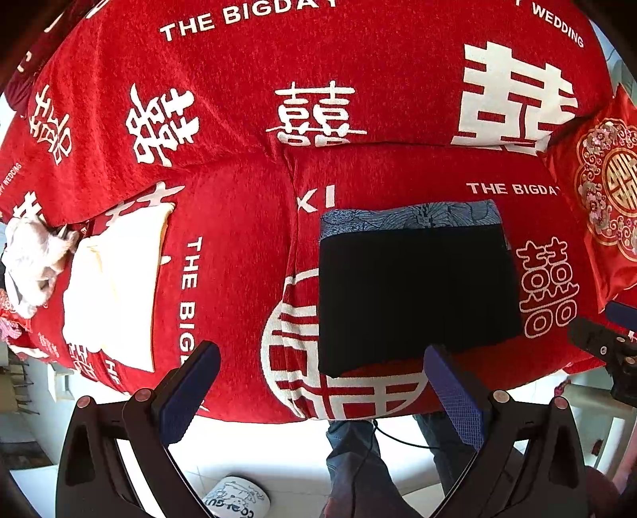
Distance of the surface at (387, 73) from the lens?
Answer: About 30.7 cm.
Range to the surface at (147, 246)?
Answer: About 43.3 cm.
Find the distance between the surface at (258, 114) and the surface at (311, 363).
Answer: About 44.9 cm.
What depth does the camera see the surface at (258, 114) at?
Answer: About 38.5 cm.
